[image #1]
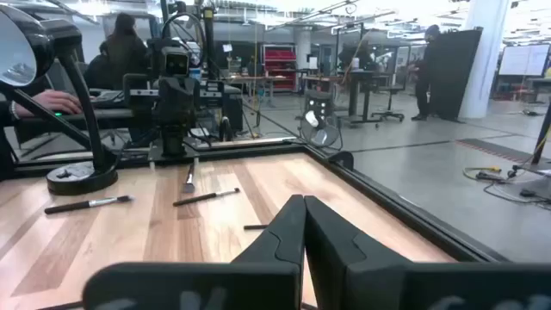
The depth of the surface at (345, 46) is 4.89 meters.
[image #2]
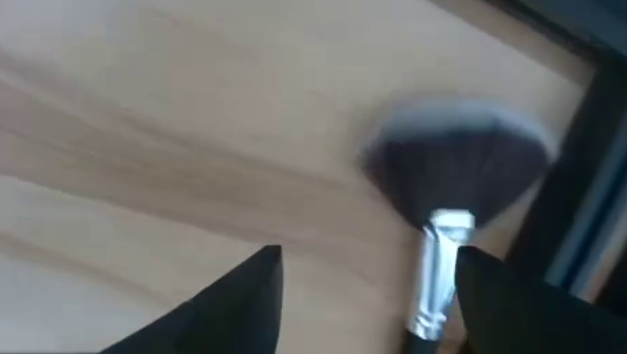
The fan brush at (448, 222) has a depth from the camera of 0.15 meters.
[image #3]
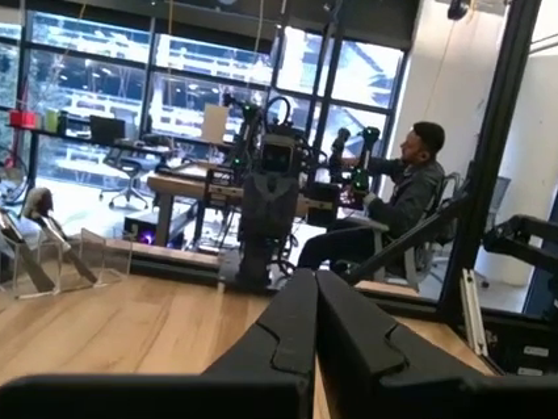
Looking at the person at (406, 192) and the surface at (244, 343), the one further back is the person at (406, 192).
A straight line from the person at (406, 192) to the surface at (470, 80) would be 2.49 meters long.
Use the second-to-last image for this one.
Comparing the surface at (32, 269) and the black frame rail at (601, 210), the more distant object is the black frame rail at (601, 210).
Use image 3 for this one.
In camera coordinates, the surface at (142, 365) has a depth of 0.47 meters.
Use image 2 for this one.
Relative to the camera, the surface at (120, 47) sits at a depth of 0.12 meters.
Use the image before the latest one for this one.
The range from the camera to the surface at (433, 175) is 0.14 meters.
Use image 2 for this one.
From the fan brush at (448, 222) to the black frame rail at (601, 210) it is 0.05 meters.
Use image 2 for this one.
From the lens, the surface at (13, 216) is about 0.12 meters away.
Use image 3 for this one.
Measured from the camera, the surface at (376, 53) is 4.24 meters away.
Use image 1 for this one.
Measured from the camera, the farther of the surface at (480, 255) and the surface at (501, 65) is the surface at (501, 65).
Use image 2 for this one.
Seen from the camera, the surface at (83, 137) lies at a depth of 0.12 meters.
